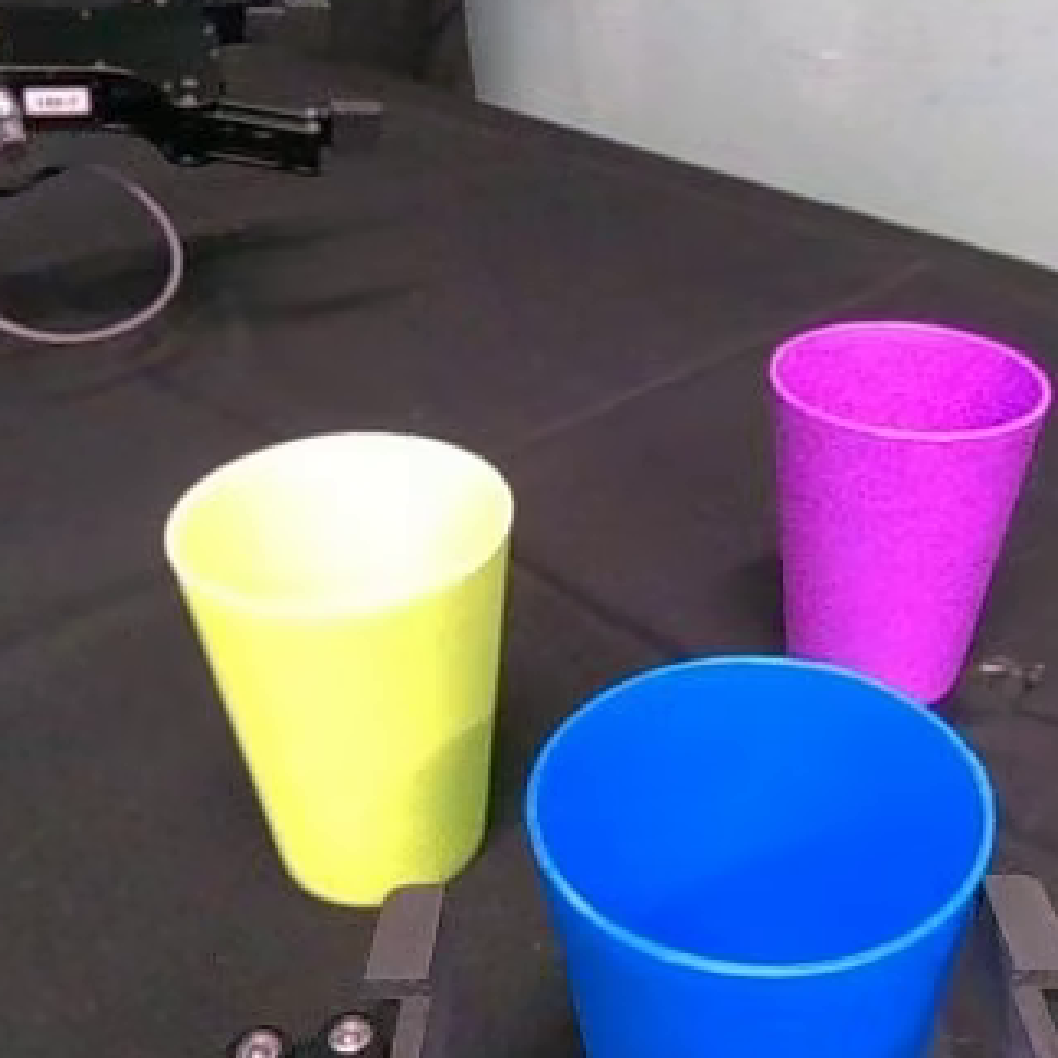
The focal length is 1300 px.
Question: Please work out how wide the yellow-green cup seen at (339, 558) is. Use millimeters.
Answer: 54 mm

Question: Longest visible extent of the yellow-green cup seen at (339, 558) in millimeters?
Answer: 93 mm

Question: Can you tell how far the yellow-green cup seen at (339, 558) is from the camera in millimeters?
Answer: 271 mm

